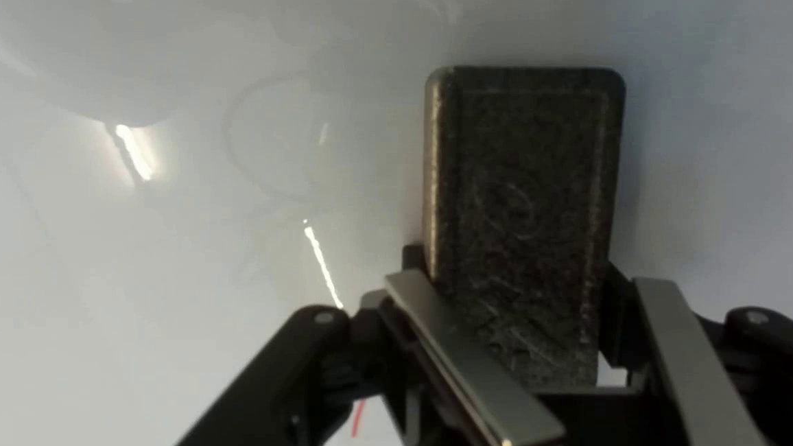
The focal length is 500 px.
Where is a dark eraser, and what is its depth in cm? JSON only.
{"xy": [522, 122], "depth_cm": 12.8}
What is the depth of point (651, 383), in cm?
10.2
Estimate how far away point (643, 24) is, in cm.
14.6
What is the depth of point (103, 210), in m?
0.159
